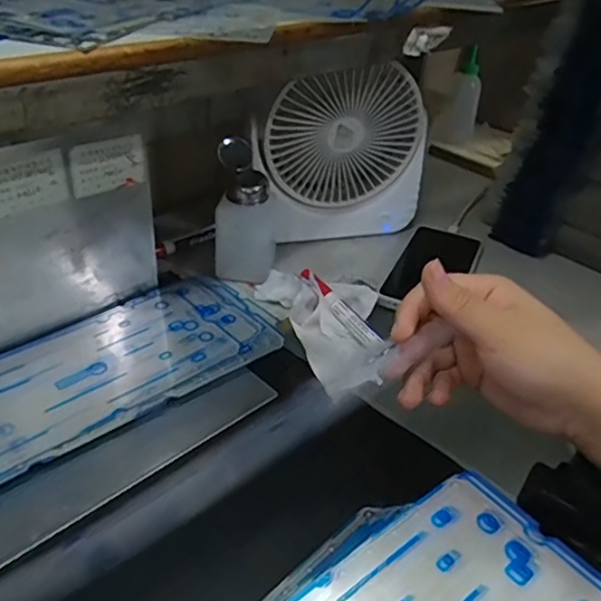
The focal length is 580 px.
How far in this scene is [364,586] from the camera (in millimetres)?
295

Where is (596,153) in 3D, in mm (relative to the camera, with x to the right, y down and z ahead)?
(300, -149, 589)

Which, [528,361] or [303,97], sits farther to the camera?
[303,97]

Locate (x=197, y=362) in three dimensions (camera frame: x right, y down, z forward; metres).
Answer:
(-0.081, 0.049, 0.456)

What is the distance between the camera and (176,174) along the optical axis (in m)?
0.724

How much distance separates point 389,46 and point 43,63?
0.275 m

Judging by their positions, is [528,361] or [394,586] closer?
[394,586]

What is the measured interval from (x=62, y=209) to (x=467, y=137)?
72.0 cm

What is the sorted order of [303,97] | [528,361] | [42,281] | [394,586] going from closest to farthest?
[394,586] < [528,361] < [42,281] < [303,97]

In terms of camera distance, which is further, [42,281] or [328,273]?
[328,273]

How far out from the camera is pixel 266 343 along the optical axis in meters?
0.482

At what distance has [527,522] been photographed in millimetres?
333

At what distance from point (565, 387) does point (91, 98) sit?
30.0 centimetres

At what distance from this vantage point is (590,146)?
22.98 inches

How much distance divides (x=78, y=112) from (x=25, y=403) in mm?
217

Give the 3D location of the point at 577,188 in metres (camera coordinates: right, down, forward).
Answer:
(0.290, -0.117, 0.607)

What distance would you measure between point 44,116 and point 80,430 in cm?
20.6

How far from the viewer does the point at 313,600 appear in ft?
0.946

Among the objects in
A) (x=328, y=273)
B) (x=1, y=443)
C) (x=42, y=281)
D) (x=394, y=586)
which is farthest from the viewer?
(x=328, y=273)

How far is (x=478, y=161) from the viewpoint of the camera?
897mm

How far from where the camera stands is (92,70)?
292mm

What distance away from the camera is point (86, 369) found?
1.460ft

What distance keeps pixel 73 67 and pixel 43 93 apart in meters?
0.019
